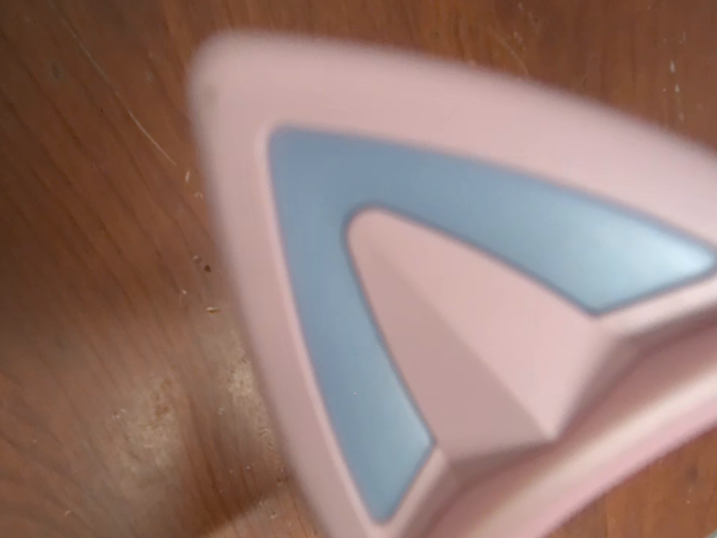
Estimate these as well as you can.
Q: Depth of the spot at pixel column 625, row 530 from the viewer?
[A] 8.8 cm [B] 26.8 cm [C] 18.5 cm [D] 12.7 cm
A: B
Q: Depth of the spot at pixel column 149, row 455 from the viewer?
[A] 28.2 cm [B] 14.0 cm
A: B
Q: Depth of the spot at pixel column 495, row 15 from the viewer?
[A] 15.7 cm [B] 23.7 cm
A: A
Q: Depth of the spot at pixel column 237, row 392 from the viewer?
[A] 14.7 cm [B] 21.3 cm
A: A
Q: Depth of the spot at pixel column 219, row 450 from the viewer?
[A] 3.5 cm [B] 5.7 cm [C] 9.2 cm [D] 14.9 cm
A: D
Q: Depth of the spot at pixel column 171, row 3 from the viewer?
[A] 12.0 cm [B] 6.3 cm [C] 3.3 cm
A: A
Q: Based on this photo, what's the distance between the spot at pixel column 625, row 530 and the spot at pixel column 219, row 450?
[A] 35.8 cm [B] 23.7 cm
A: B
